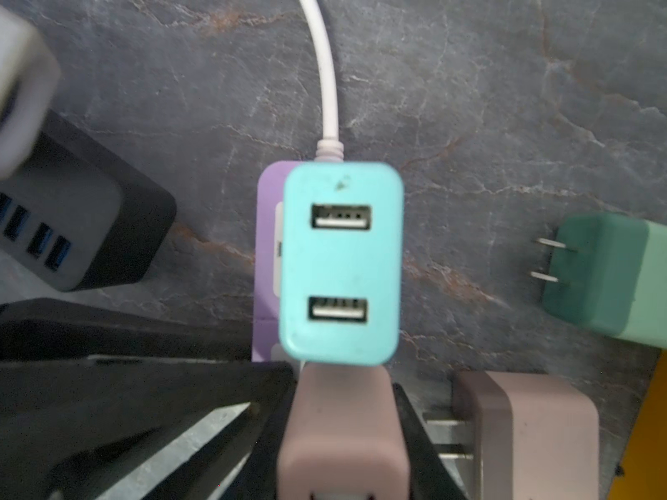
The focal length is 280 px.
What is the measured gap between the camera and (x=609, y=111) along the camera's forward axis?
120 mm

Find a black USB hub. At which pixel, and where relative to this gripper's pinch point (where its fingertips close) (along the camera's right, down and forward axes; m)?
[66,225], offset (-0.108, -0.057, 0.019)

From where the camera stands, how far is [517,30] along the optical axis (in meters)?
0.123

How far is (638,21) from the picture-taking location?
0.117 m

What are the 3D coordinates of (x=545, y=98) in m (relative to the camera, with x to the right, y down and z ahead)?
(0.096, -0.064, 0.122)

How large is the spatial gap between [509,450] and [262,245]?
11.4cm

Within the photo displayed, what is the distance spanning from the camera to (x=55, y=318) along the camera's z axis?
0.088 metres

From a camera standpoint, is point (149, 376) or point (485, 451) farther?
point (485, 451)

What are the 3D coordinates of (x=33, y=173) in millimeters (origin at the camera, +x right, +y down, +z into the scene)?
(-121, -29, 116)

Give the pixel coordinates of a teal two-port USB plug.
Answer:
[341, 263]

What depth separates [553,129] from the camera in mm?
122

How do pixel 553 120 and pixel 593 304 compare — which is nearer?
pixel 593 304

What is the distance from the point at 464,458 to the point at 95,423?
0.124 meters

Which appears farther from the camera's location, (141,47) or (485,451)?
(141,47)

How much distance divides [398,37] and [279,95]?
61 mm

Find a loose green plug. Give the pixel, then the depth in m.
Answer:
[638,281], 0.096 m

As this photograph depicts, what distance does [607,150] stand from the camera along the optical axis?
0.120m

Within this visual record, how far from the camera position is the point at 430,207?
5.09 inches

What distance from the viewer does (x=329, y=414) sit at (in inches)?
2.49

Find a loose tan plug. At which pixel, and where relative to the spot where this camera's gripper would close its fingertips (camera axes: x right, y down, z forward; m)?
[543,424], offset (0.075, 0.012, 0.006)

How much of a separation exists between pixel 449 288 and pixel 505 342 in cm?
3.4
